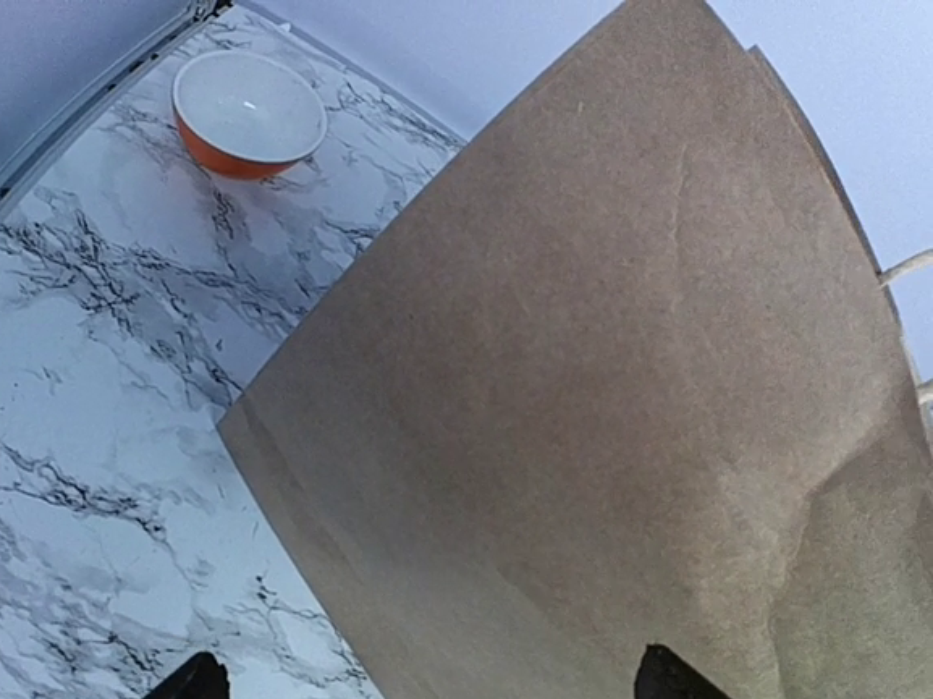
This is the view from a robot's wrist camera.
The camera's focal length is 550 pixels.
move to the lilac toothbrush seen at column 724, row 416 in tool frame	not in the image
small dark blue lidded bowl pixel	not in frame
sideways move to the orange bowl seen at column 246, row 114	left 6 inches
